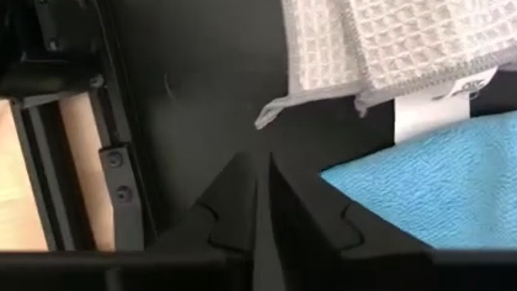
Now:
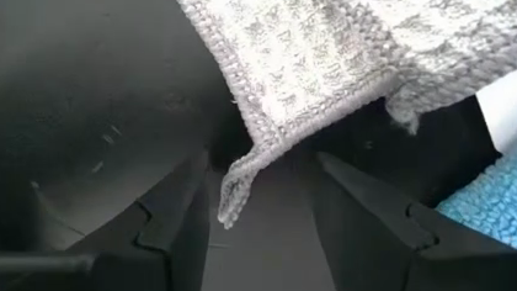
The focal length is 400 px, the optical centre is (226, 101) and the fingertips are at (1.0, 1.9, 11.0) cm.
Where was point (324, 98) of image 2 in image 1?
[329, 86]
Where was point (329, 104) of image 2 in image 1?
[330, 89]
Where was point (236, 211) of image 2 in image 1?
[268, 118]
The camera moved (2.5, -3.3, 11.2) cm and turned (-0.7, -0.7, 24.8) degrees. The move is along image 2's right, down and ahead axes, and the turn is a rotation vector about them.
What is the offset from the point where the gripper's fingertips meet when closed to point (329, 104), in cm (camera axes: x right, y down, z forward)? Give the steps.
In image 1: (330, 89)
Lens distortion: small
With the camera's turn undone = (330, 89) rotated by (0.7, 0.7, -24.8) degrees = (319, 40)
Disparity in y = 40 - 104 = -64 px
Pixels from centre = 40 - 101 = -61 px
Depth = (focal length · move down - pixels from centre · move ahead) / disparity = (400 · (-3.3) - (-61) · 11.2) / (-64) = (-1320 - (-683.2)) / (-64) = -636.8 / (-64) = 9.9 cm
Right of the camera = (x - centre x) · depth / focal length = (329 - 226) · 9.9 / 400 = 2.5 cm
Down from the camera = (y - centre y) · depth / focal length = (104 - 101) · 9.9 / 400 = 0.1 cm
Offset = (right, down, depth) - fingertips = (2.5, 0.1, 9.9) - (1.0, 1.9, 11.0) = (1.5, -1.8, -1.1) cm
Between the fingers? no
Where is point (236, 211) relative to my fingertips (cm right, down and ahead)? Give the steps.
In image 1: (268, 118)
Lens distortion: small
With the camera's turn undone = (268, 118) rotated by (0.7, 0.7, -24.8) degrees = (275, 93)
Disparity in y = 93 - 211 = -118 px
Pixels from centre = 93 - 101 = -8 px
Depth = (focal length · move down - pixels from centre · move ahead) / disparity = (400 · (-3.3) - (-8) · 11.2) / (-118) = (-1320 - (-89.6)) / (-118) = -1230.4 / (-118) = 10.4 cm
Right of the camera = (x - centre x) · depth / focal length = (236 - 226) · 10.4 / 400 = 0.3 cm
Down from the camera = (y - centre y) · depth / focal length = (211 - 101) · 10.4 / 400 = 2.9 cm
Offset = (right, down, depth) - fingertips = (0.3, 2.9, 10.4) - (1.0, 1.9, 11.0) = (-0.7, 1.0, -0.6) cm
Between the fingers? yes
